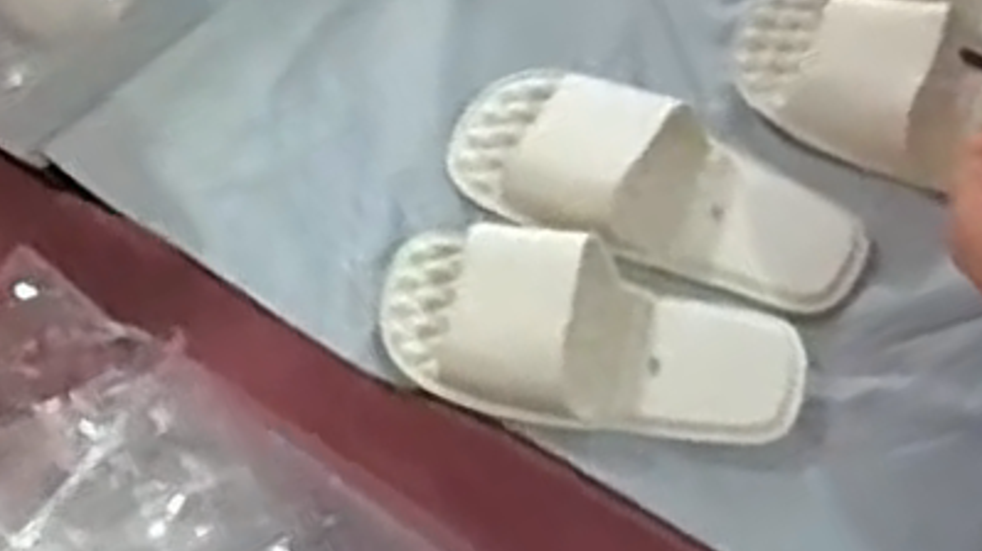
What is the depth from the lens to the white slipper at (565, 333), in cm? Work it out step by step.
Edge pixels: (378, 309), (809, 360)
True span across the line of sight ≈ 23.1 cm
Apparent span = √((809 - 378)² + (360 - 309)²) = 434 px
Focal length ≈ 1610 px
Distance from the camera = focal length · true span / apparent span = 1610 · 23.1 / 434 = 85.7 cm
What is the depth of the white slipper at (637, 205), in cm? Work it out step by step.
Edge pixels: (457, 118), (868, 263)
True span across the line of sight ≈ 24.5 cm
Apparent span = √((868 - 457)² + (263 - 118)²) = 436 px
Distance from the camera = focal length · true span / apparent span = 1610 · 24.5 / 436 = 90.5 cm
